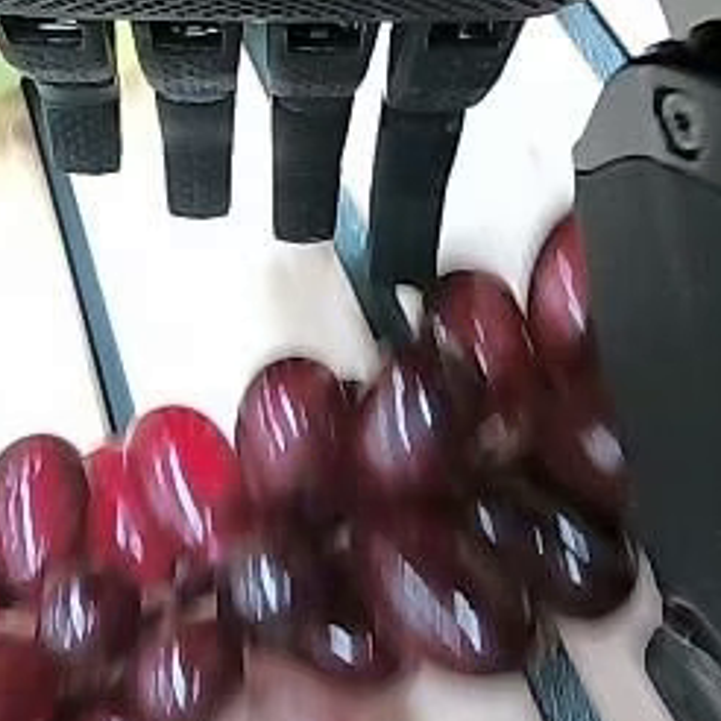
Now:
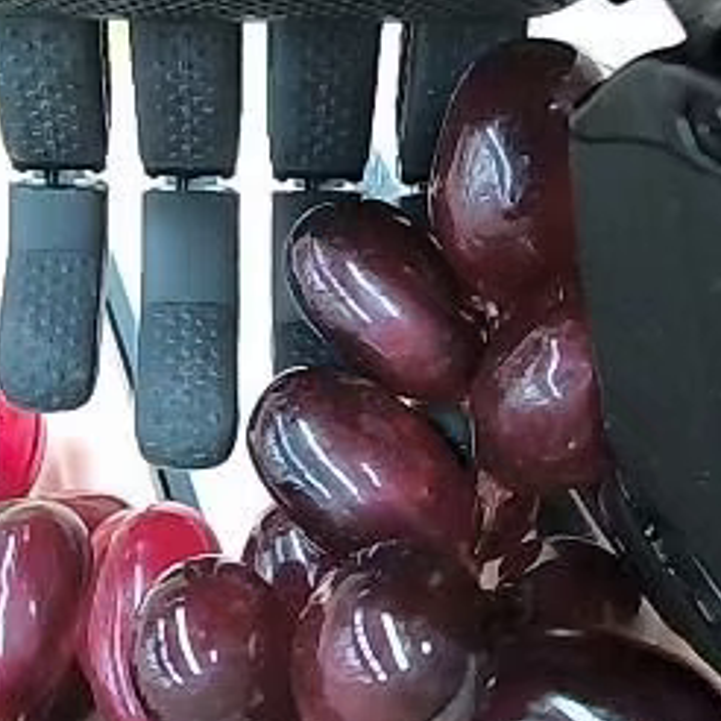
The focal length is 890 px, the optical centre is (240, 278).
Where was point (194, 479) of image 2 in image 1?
hidden
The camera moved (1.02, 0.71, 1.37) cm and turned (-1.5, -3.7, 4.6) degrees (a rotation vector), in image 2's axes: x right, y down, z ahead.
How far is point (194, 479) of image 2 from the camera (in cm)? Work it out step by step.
Match in image 1: hidden, so can't triangulate
Estimated depth ≈ 18.4 cm
